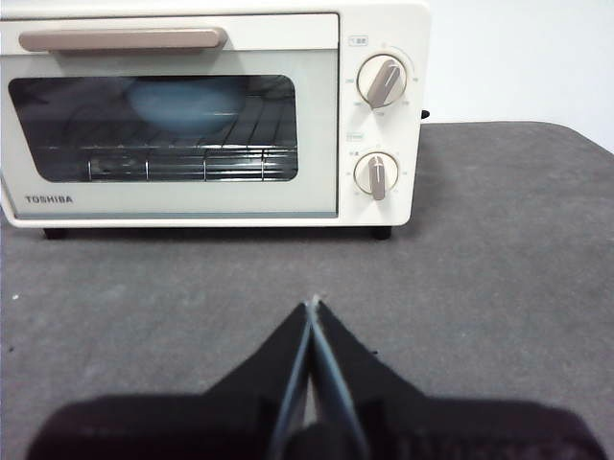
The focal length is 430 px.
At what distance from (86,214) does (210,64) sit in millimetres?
178

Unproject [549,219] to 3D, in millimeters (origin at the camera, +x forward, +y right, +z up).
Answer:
(454, 245, 9)

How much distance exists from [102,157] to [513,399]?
0.35 m

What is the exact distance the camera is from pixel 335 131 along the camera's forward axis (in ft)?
1.14

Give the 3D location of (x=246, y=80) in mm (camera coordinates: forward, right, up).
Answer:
(328, -52, 112)

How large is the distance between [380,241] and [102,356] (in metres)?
0.25

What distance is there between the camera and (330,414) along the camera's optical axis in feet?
0.31

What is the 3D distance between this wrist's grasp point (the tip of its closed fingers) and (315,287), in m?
0.22

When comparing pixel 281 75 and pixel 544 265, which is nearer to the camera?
pixel 281 75

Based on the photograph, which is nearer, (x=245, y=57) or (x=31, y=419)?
(x=31, y=419)

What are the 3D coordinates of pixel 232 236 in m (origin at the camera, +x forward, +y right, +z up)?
(0.425, -0.081, -0.007)

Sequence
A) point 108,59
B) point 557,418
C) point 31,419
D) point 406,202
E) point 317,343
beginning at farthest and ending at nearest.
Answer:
point 406,202 > point 108,59 > point 31,419 > point 317,343 > point 557,418

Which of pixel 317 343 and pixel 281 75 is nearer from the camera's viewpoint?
pixel 317 343

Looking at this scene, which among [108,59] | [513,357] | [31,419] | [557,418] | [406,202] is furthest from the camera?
[406,202]

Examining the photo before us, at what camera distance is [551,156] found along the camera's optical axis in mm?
611

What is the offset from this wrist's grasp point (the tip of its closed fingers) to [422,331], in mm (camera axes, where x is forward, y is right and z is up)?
(180, 78, -48)

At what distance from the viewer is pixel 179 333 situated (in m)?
0.31

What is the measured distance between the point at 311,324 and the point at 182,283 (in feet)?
0.89

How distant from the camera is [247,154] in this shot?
14.17 inches

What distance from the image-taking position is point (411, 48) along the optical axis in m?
0.31

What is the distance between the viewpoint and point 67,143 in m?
0.35

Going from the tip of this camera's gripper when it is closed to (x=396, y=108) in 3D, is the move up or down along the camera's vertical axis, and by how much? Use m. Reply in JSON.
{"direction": "up", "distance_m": 0.119}

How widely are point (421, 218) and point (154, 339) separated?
0.942 ft

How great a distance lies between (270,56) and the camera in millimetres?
319

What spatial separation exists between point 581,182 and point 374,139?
33.9 cm

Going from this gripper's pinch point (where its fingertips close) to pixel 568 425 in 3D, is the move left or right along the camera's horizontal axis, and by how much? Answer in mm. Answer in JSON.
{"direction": "right", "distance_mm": 32}

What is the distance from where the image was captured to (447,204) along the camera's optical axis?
485 millimetres
